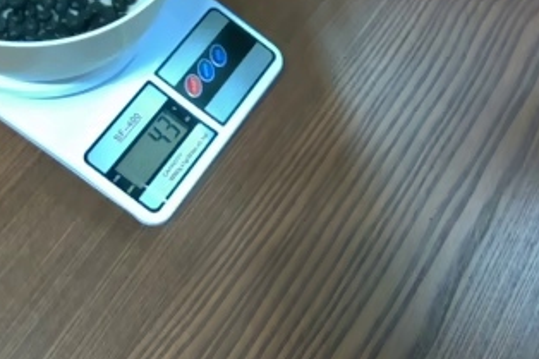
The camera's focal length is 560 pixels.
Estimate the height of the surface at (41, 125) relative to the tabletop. 2.3 cm.
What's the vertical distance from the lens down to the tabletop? 33.2 cm.
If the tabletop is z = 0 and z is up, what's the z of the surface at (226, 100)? 1.8 cm.
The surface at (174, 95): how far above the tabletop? 2.2 cm.
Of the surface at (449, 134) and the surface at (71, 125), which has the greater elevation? The surface at (71, 125).
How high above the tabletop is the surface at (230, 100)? 1.8 cm.
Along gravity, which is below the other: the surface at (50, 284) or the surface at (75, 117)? The surface at (50, 284).
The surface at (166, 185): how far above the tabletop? 1.8 cm.
